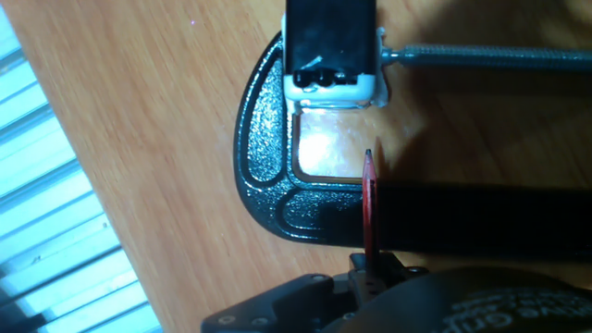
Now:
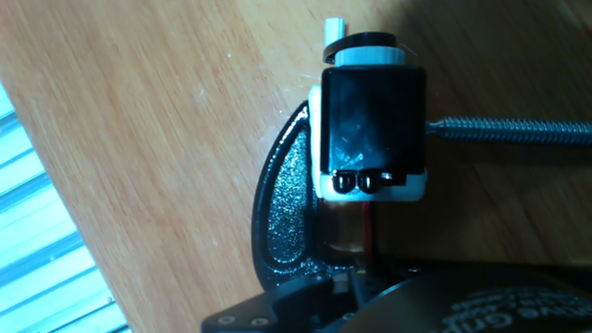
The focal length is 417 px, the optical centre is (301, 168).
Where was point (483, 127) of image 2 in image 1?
[439, 53]
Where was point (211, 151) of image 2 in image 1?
[197, 82]
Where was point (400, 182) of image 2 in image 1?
[352, 82]
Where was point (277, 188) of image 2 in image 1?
[256, 112]
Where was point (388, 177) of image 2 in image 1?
[341, 75]
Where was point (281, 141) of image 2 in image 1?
[259, 69]
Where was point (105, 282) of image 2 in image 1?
[101, 205]
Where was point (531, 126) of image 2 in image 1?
[482, 52]
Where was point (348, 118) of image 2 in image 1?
[307, 26]
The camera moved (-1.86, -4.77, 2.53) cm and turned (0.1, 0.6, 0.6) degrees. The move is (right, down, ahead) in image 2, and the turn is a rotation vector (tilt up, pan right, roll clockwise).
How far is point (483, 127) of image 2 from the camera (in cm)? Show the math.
In image 1: (439, 53)
Lens distortion: small
With the camera's turn undone = (439, 53) rotated by (-0.1, -0.6, -0.6) degrees = (433, 53)
Shift in y = 53 - 127 = -74 px
Pixels from centre = 53 - 168 = -115 px
Depth = (focal length · move down - pixels from centre · move ahead) / shift = (417 · (-4.77) - (-115) · 2.53) / (-74) = (-1989.09 - (-290.95)) / (-74) = -1698.14 / (-74) = 22.9 cm
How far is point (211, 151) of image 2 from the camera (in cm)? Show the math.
In image 1: (197, 82)
Lens distortion: small
With the camera's turn undone = (197, 82) rotated by (-0.1, -0.6, -0.6) degrees = (191, 84)
Shift in y = 84 - 151 = -67 px
Pixels from centre = 84 - 168 = -84 px
Depth = (focal length · move down - pixels from centre · move ahead) / shift = (417 · (-4.77) - (-84) · 2.53) / (-67) = (-1989.09 - (-212.52)) / (-67) = -1776.57 / (-67) = 26.5 cm
